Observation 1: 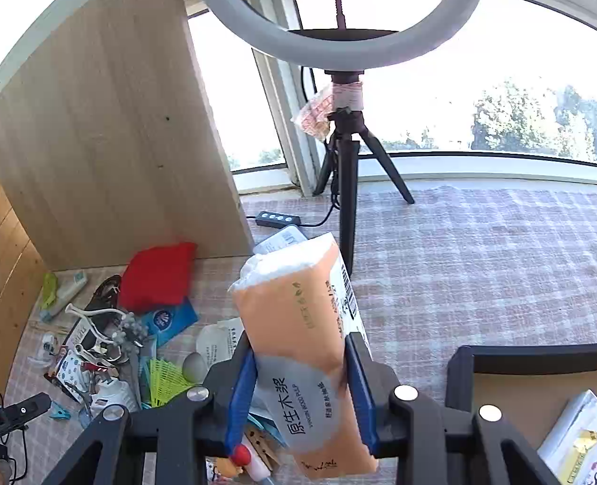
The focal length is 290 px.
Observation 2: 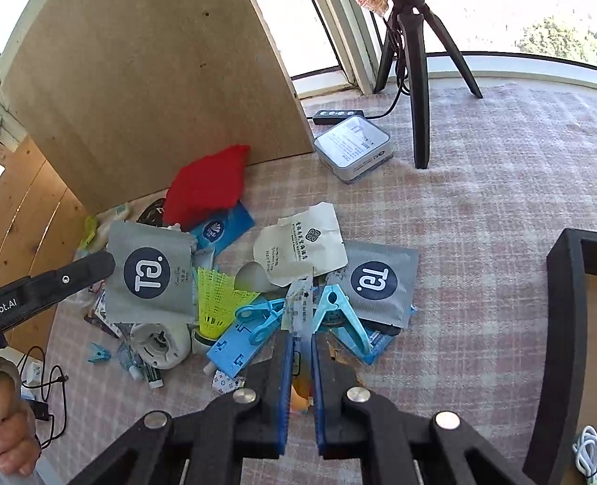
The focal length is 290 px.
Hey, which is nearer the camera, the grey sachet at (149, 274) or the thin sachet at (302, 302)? the thin sachet
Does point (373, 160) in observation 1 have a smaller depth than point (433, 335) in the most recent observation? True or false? false
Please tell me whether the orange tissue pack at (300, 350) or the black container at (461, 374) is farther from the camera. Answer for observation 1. the black container
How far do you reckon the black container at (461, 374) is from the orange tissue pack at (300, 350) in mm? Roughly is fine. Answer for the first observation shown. 180 mm
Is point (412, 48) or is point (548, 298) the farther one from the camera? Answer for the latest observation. point (412, 48)
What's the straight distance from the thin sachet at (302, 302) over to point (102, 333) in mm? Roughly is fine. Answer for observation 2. 378 mm
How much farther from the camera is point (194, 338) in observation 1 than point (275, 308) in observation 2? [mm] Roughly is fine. 83 mm
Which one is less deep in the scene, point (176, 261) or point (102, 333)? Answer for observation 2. point (176, 261)
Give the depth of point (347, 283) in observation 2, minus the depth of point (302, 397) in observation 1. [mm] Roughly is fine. 125 mm
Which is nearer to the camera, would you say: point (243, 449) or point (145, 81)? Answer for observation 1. point (243, 449)
